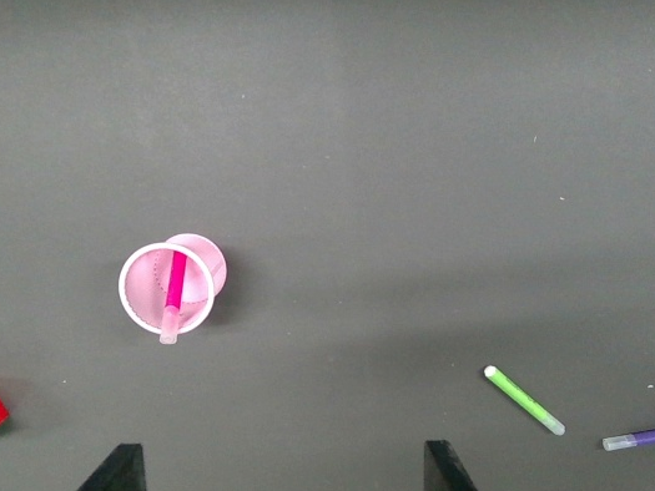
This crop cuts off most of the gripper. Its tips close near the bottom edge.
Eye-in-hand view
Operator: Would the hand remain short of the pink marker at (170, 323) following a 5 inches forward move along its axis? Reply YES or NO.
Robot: YES.
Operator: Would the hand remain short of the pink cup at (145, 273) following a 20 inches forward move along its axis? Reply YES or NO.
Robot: NO.
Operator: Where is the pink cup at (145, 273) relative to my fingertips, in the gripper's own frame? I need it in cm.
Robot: left: 17.0, up: 5.1, forward: 34.6
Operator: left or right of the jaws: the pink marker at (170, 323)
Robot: left
